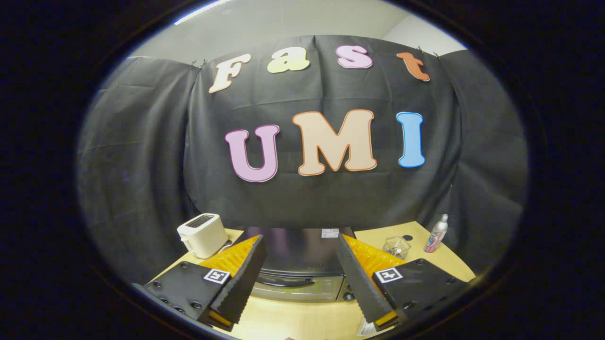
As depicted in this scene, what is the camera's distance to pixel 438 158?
1.921 ft

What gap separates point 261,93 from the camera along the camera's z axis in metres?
0.638

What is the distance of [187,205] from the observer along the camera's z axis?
0.814 m

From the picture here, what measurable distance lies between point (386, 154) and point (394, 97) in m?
0.333

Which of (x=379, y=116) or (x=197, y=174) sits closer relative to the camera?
(x=379, y=116)

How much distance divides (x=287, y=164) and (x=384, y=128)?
1.573 ft

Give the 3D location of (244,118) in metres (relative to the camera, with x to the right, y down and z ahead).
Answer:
(-0.302, -0.326, 0.673)

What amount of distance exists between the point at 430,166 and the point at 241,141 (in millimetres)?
972

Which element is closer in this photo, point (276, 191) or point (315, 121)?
point (315, 121)

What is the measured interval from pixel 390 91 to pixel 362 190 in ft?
1.898

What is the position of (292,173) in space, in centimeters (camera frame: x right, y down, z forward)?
(-5.8, -1.7, 68.4)

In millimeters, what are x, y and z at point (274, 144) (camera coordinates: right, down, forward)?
(-140, -162, 668)

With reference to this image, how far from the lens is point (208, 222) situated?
531 millimetres

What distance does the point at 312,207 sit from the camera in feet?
2.326

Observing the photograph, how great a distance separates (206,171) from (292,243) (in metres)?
0.697

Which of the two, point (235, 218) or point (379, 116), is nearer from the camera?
point (379, 116)

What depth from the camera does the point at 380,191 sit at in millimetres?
661

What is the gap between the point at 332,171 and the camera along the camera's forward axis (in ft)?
2.180

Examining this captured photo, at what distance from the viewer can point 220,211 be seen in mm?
788

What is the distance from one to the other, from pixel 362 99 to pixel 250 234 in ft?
2.464

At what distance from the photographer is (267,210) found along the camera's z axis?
742 mm
